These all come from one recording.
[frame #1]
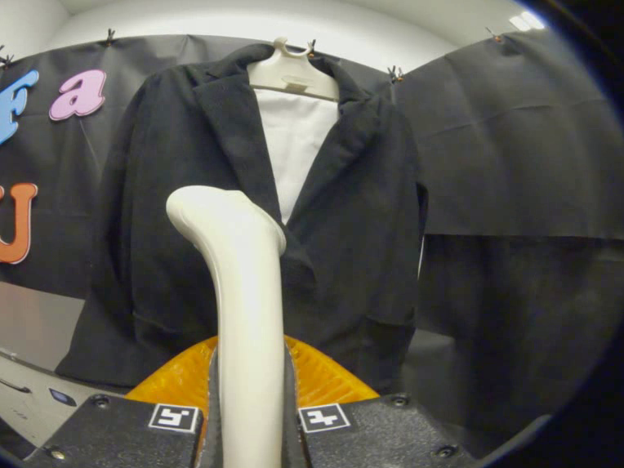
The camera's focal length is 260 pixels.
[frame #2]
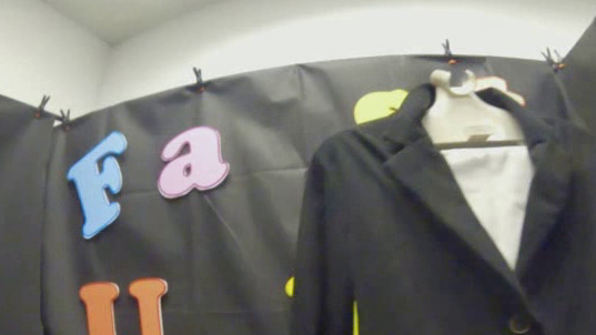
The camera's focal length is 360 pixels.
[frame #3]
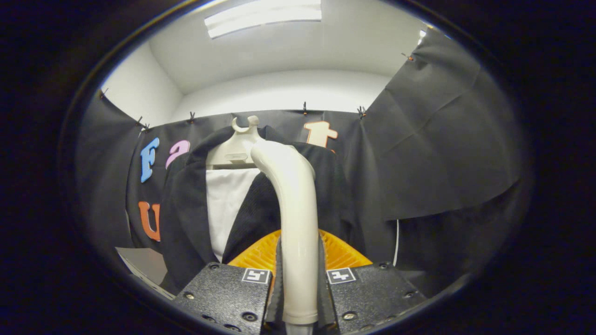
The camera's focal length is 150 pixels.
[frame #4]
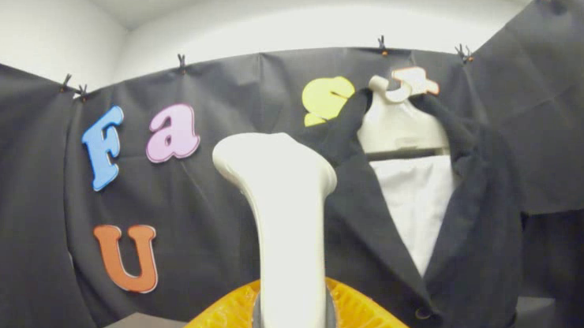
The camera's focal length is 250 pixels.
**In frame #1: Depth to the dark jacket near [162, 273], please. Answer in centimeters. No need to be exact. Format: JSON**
{"answer_cm": 21}

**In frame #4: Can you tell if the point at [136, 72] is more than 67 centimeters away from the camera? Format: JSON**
{"answer": true}

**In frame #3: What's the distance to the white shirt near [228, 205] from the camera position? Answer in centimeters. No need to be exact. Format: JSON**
{"answer_cm": 21}

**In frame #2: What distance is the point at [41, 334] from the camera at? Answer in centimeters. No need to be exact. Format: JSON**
{"answer_cm": 75}

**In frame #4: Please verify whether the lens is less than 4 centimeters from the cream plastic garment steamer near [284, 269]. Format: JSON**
{"answer": false}

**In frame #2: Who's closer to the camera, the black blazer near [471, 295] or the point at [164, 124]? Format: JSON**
{"answer": "black blazer near [471, 295]"}

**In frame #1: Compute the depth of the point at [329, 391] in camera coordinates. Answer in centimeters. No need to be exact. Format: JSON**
{"answer_cm": 8}

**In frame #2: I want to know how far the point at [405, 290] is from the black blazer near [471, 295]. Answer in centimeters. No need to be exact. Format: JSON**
{"answer_cm": 7}

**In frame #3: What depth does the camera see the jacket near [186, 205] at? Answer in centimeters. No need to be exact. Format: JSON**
{"answer_cm": 18}

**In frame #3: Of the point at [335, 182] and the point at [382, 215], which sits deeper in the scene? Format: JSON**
{"answer": "point at [382, 215]"}

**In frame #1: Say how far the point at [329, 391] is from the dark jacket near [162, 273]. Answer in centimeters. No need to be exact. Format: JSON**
{"answer_cm": 20}

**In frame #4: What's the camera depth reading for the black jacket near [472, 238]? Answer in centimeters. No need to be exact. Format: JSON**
{"answer_cm": 23}

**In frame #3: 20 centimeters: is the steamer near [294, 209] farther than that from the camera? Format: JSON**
{"answer": false}

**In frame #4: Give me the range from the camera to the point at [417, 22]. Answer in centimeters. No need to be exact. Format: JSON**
{"answer_cm": 96}

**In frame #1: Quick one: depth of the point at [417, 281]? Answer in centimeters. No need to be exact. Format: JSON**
{"answer_cm": 32}

